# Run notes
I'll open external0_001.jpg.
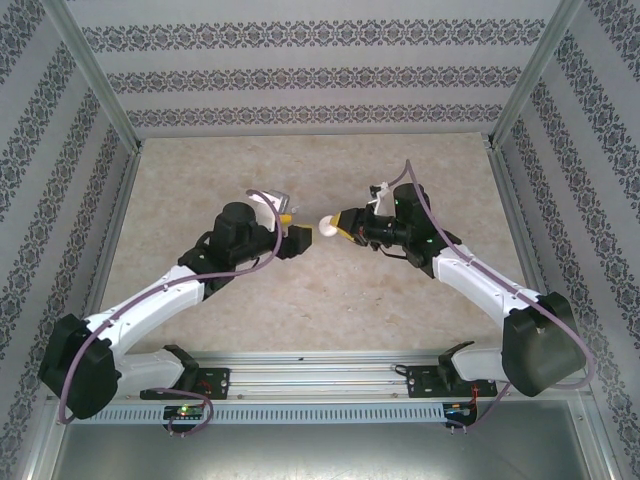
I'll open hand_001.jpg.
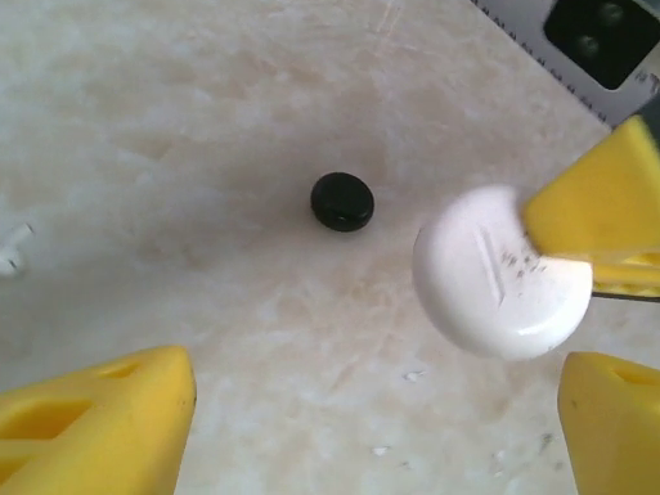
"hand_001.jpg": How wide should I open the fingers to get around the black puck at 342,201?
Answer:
4.8 cm.
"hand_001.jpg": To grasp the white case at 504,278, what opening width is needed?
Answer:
3.3 cm.
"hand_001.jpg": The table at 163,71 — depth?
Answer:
41.5 cm.
